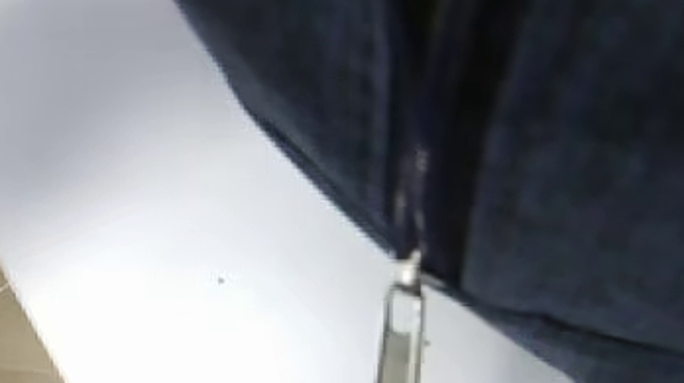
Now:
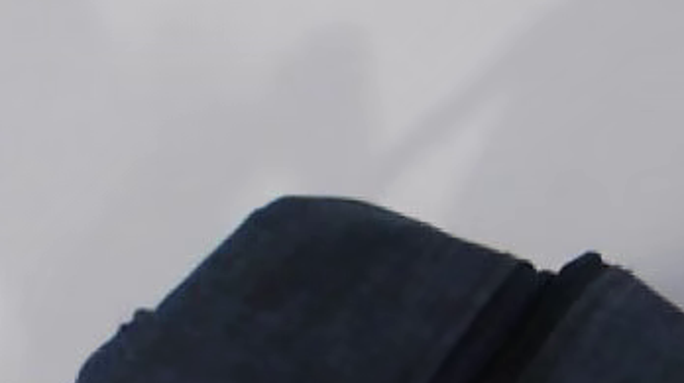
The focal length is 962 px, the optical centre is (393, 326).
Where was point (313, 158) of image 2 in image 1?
out of view
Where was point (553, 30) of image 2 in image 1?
out of view
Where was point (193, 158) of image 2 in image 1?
out of view
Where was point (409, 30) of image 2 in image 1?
out of view
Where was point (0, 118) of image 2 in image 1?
out of view
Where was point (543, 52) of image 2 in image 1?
out of view
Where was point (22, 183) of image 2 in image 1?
out of view
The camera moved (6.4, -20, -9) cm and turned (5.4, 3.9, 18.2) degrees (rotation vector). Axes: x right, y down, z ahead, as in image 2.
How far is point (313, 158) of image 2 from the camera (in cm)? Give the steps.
In image 1: out of view, so can't triangulate
Depth ≈ 38.3 cm
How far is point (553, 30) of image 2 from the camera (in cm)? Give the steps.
In image 1: out of view, so can't triangulate
Depth ≈ 38.0 cm
